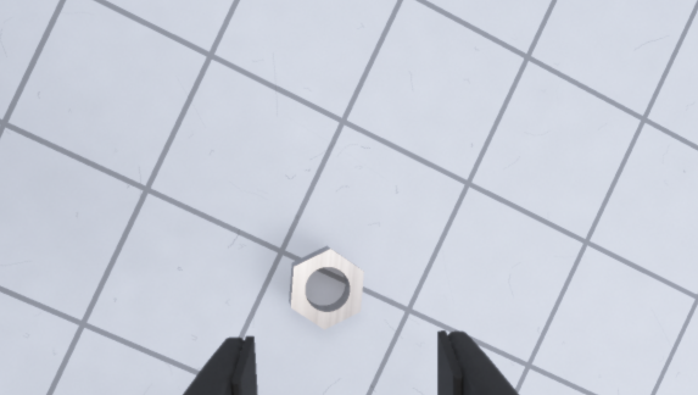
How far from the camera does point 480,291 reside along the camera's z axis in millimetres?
206

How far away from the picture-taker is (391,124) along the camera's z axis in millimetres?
201

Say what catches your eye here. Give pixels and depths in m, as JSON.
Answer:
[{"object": "nut", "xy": [335, 309], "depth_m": 0.192}]

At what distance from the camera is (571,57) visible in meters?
0.21

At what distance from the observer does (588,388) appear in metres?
0.21

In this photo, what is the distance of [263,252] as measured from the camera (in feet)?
0.65

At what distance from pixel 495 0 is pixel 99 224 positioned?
12.9cm

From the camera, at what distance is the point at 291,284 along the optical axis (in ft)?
0.63

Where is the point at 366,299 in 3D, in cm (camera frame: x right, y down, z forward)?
(0.5, 3.0, 20.1)

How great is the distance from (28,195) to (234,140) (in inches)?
2.25

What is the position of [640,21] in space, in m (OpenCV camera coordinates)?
(0.087, -0.053, 0.211)

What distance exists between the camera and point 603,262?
0.21 metres

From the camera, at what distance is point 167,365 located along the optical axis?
194mm
